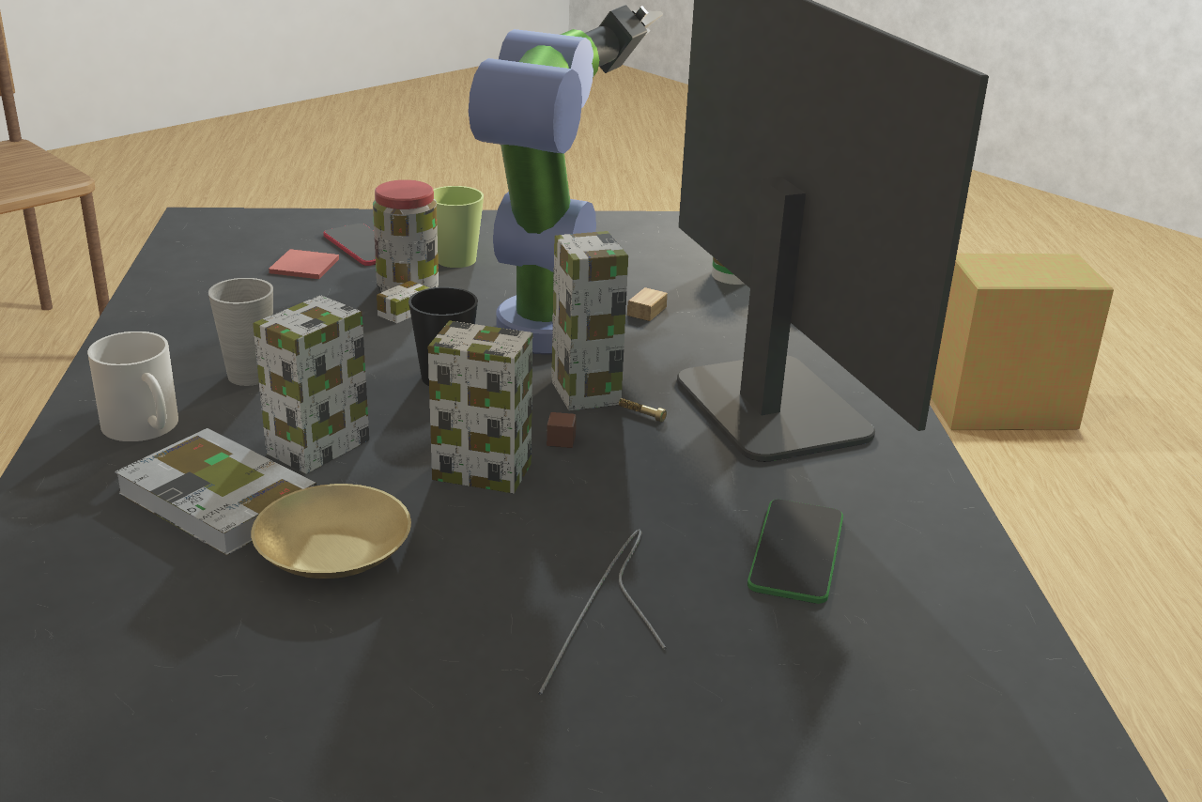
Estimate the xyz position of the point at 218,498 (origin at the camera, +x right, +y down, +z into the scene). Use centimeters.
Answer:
(-38.1, 9.7, 129.7)

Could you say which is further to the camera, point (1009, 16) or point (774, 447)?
point (1009, 16)

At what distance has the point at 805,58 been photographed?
1360mm

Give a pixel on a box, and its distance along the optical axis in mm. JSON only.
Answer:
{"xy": [589, 319], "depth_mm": 1481}

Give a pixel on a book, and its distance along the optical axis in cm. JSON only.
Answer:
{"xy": [208, 487], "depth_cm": 131.3}

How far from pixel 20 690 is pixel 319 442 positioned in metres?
0.409

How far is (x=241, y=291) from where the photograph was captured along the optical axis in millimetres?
1560

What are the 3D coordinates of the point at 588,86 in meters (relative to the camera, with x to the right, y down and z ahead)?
(-0.017, -0.429, 1.776)

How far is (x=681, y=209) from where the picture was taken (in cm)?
170.4

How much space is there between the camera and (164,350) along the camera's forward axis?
1424 millimetres

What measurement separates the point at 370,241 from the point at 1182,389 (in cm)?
226.7

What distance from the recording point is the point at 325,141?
4777mm

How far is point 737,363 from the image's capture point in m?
1.633

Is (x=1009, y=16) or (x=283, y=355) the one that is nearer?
(x=283, y=355)

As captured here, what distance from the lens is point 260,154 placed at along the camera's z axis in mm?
4621

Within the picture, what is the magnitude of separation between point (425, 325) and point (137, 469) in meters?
0.364

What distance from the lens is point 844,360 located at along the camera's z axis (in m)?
1.376

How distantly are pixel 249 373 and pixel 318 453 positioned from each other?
0.693 feet

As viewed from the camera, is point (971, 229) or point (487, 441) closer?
point (487, 441)
